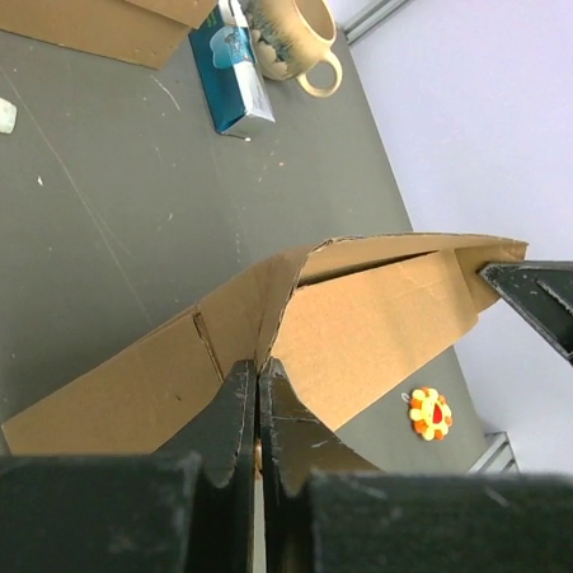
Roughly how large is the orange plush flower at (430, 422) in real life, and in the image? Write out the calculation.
True span ≈ 6.4 cm
Edge pixels: (430, 389), (430, 440)
Span in pixels = 440 - 389 = 51 px
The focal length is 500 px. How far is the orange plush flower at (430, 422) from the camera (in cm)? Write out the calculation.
Distance from the camera = focal length × true span / span in pixels = 500 × 6.4 / 51 = 62.7 cm
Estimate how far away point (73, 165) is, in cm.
37.8
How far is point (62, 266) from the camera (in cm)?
34.9
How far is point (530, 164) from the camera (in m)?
0.711
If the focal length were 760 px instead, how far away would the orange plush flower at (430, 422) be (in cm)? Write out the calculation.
Distance from the camera = focal length × true span / span in pixels = 760 × 6.4 / 51 = 95.4 cm
